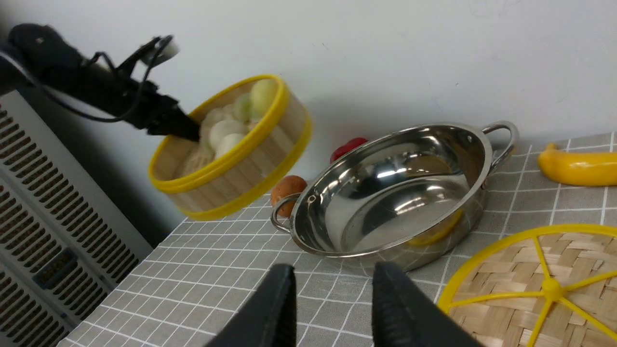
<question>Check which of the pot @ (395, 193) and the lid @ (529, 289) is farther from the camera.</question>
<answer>the pot</answer>
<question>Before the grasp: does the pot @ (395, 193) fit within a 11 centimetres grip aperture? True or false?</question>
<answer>false</answer>
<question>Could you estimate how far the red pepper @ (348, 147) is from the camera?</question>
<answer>72.8 centimetres</answer>
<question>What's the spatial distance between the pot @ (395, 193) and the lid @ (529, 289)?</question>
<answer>29.2 centimetres</answer>
